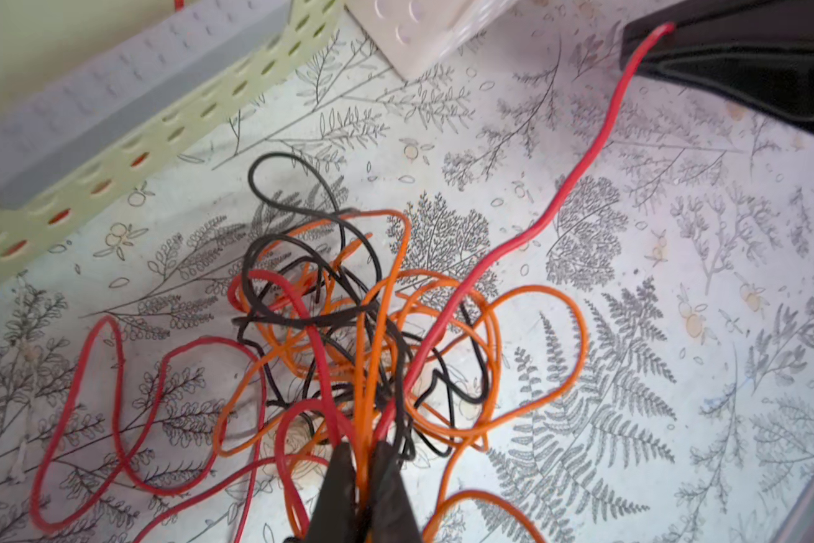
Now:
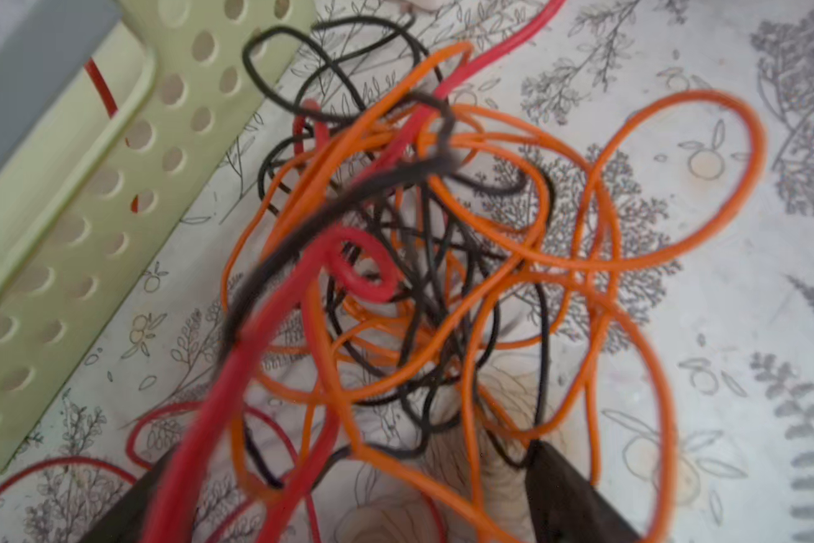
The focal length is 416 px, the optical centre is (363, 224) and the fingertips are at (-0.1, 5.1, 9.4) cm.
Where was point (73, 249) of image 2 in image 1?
[120, 155]
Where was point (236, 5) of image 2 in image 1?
[302, 24]
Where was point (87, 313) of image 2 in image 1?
[87, 208]
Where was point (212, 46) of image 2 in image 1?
[277, 43]
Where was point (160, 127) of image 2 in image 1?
[222, 86]
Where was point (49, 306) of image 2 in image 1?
[77, 195]
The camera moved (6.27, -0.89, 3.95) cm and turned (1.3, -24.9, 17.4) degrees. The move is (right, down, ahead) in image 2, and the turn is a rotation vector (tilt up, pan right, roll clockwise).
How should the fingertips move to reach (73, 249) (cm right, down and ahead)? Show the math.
Match in image 1: (120, 155)
Lens distortion: small
Without the rotation = (120, 155) rotated by (-1.3, 24.9, -17.4) degrees = (315, 214)
Shift in x = 315 − 73 = 242 px
Pixels from centre = 315 − 363 = -48 px
Depth = (focal length × move right − pixels from centre × move ahead) / shift = (416 × 6.27 − (-48) × 3.95) / 242 = (2608.32 − (-189.6)) / 242 = 2797.92 / 242 = 11.6 cm
Right of the camera = (x − centre x) × depth / focal length = (73 − 363) × 11.6 / 416 = -8.1 cm
Down from the camera = (y − centre y) × depth / focal length = (249 − 224) × 11.6 / 416 = 0.7 cm
From the fingertips = (right, down, depth) − fingertips = (-8.1, 0.7, 11.6) − (-0.1, 5.1, 9.4) = (-8.0, -4.4, 2.2) cm
Between the fingers? no
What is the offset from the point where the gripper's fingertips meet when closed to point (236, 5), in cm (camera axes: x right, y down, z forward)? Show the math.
Match in image 1: (302, 24)
Lens distortion: small
Without the rotation = (302, 24) rotated by (-1.3, 24.9, -17.4) degrees = (427, 35)
Shift in x = 427 − 236 = 191 px
Pixels from centre = 427 − 363 = 64 px
Depth = (focal length × move right − pixels from centre × move ahead) / shift = (416 × 6.27 − 64 × 3.95) / 191 = (2608.32 − 252.8) / 191 = 2355.52 / 191 = 12.3 cm
Right of the camera ≈ -3.8 cm
Down from the camera ≈ -6.1 cm
From the fingertips = (right, down, depth) − fingertips = (-3.8, -6.1, 12.3) − (-0.1, 5.1, 9.4) = (-3.7, -11.2, 2.9) cm
Between the fingers? no
